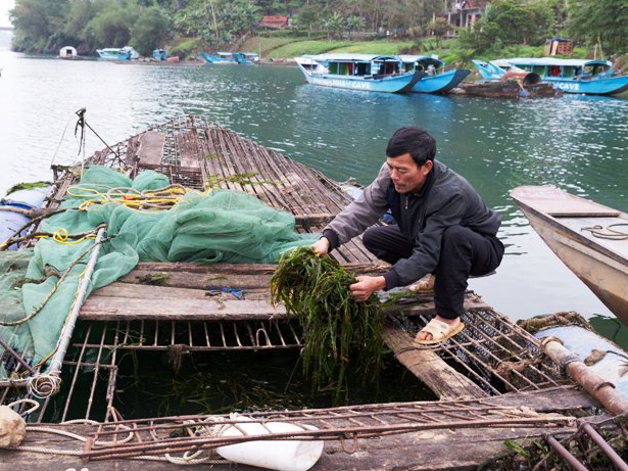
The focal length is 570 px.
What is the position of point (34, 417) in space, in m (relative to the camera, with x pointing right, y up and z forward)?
(-1.97, -1.28, 4.07)

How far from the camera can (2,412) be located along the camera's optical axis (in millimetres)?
2640

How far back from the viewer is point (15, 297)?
4160 millimetres

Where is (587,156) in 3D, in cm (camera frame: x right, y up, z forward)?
(759, 218, 1583)

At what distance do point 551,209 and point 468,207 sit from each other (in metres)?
4.04

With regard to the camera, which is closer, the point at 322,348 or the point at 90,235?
the point at 322,348

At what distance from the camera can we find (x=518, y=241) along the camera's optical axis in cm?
916

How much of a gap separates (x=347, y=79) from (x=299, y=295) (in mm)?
31584

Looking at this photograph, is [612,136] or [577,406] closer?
[577,406]

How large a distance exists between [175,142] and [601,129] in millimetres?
15816

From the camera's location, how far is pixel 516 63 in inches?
1318

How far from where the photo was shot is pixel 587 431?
8.76 feet

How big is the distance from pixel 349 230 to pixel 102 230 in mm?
2434

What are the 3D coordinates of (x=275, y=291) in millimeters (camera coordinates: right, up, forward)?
(-272, -394, 4035)

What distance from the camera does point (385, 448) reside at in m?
2.80

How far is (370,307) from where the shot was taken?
12.8 ft

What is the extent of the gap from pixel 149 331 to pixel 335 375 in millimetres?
1803

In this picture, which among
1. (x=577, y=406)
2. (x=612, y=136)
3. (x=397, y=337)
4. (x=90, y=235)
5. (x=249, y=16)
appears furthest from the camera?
(x=249, y=16)

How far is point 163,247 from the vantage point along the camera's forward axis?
503cm

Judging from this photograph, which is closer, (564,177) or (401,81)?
(564,177)

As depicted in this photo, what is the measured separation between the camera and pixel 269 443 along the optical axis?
257cm

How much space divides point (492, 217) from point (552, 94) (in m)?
29.7

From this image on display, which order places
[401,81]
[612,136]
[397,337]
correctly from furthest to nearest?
1. [401,81]
2. [612,136]
3. [397,337]
